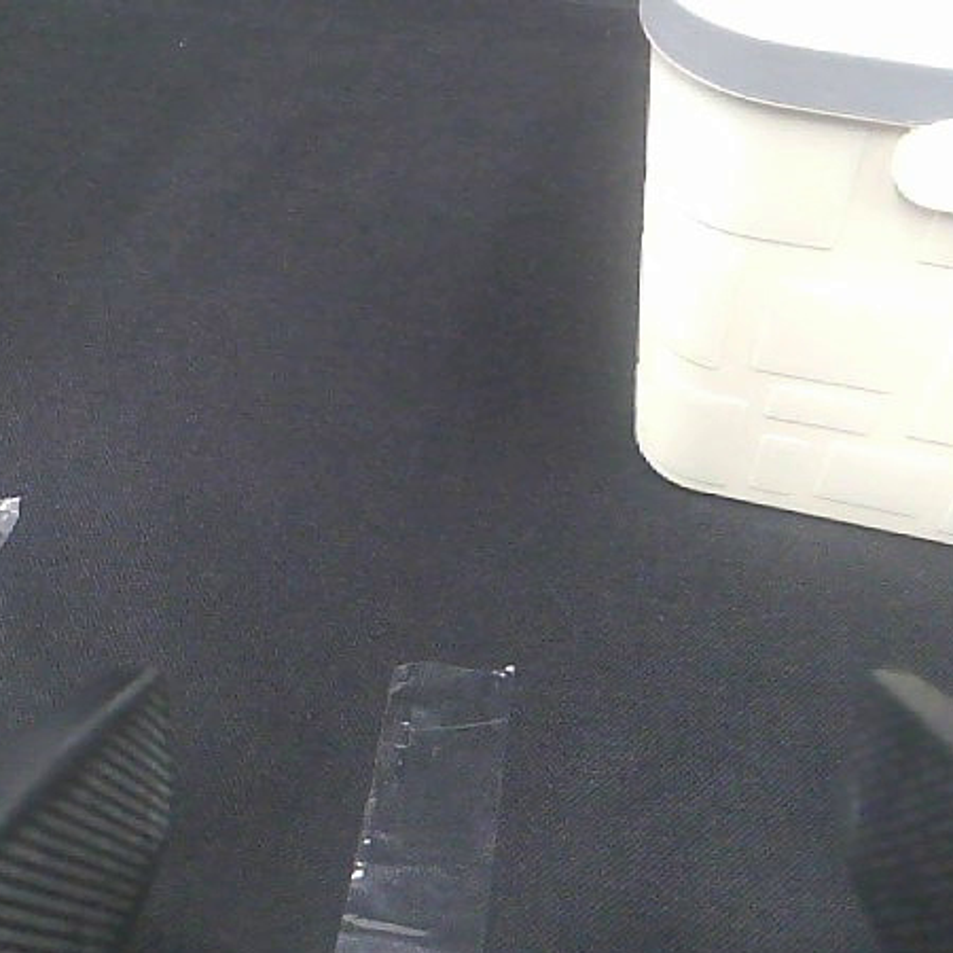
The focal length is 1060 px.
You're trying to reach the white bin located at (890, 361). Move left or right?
Right.
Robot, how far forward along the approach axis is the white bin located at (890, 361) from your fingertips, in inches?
8.8 inches.
